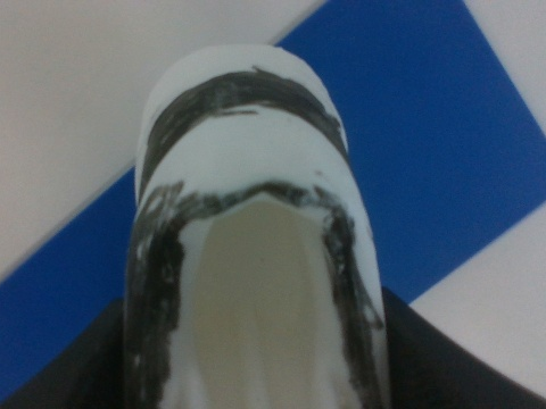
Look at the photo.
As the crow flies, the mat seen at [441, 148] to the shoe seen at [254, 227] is 0.098 m.
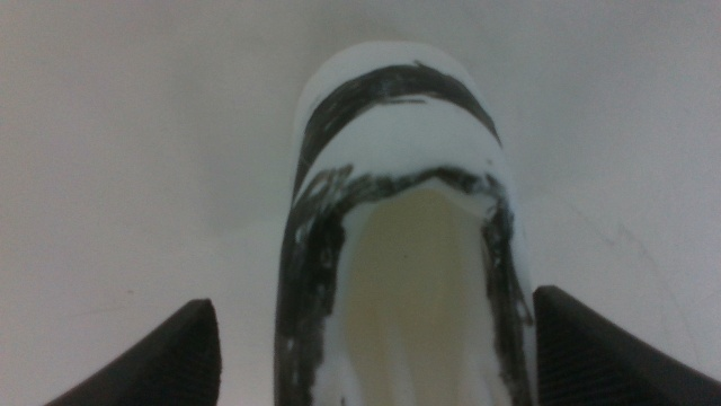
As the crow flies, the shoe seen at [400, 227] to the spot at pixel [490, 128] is 0.047 m.
